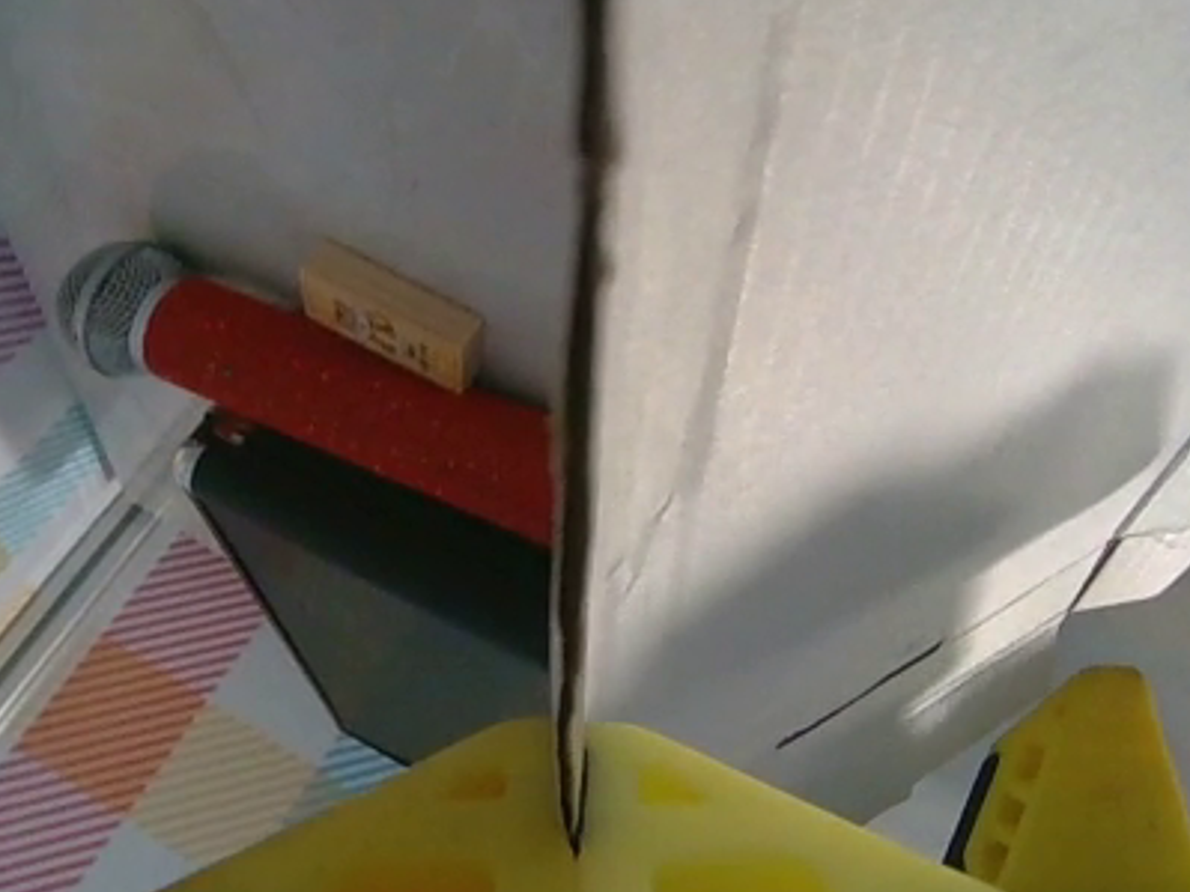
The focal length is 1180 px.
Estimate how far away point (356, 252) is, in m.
0.37
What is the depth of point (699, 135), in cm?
14.9
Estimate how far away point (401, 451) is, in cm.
38.0
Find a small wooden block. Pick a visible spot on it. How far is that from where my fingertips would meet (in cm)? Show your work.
Where the fingertips would meet: at (571, 786), depth ~ 9.3 cm
Small wooden block: at (359, 296), depth ~ 36.4 cm
Ahead = object depth - fingertip depth = 36.4 - 9.3 = 27.1 cm
Right of the fingertips ~ -6.1 cm
Down from the fingertips ~ -5.0 cm
Total distance = sqrt(ahead**2 + right**2 + down**2) = sqrt(27.1**2 + (-6.1)**2 + (-5.0)**2) = 28.2 cm
